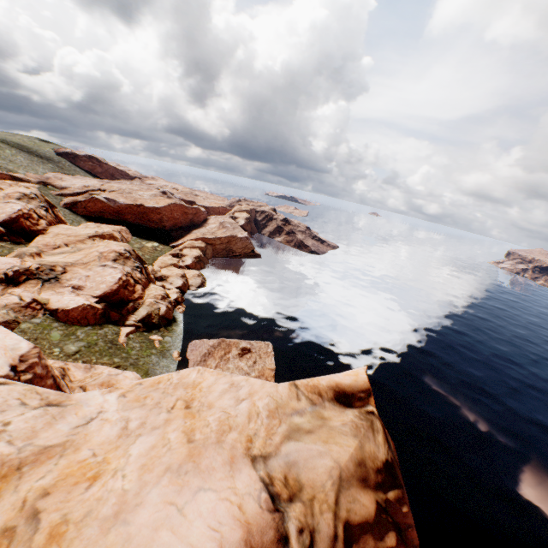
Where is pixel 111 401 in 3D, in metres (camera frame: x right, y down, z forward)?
(-5.82, 4.56, 9.83)

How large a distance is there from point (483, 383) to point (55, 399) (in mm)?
63609

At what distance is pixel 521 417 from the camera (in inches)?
1720

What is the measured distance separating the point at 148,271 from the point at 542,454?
66416 mm

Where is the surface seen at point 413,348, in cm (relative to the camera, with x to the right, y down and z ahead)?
(2864, 1542, 5641)

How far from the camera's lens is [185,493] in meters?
7.34

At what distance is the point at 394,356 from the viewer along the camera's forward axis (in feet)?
172

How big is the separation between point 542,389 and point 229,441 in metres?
70.6

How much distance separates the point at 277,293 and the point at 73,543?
62.0m

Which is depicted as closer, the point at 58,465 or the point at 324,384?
the point at 58,465

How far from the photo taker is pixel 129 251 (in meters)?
49.2

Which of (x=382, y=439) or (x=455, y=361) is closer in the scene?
(x=382, y=439)

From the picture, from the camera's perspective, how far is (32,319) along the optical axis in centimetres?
3359

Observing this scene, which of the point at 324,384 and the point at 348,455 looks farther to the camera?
the point at 324,384

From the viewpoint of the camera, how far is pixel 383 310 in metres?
71.4

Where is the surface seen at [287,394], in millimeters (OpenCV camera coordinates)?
(551, 4998, 11383)

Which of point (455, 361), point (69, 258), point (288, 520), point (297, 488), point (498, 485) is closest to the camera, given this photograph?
point (288, 520)

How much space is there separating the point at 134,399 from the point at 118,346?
30.3m

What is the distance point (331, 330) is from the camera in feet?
185

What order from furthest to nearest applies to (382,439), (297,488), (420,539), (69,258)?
(69,258) > (420,539) > (382,439) > (297,488)

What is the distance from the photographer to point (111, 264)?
44.4 meters

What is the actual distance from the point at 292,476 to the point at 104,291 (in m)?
40.4

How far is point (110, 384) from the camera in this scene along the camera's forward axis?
82.5 feet
